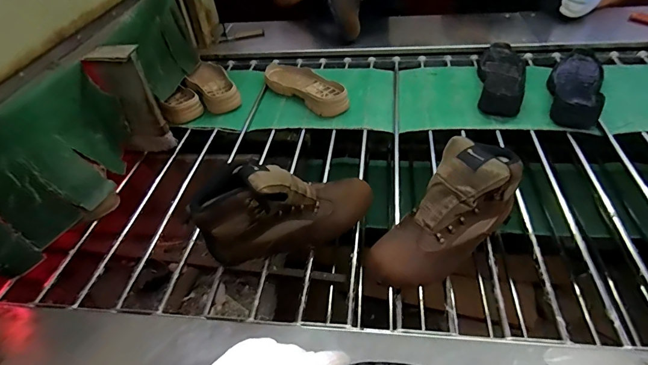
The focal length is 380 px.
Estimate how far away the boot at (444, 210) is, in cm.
54.4
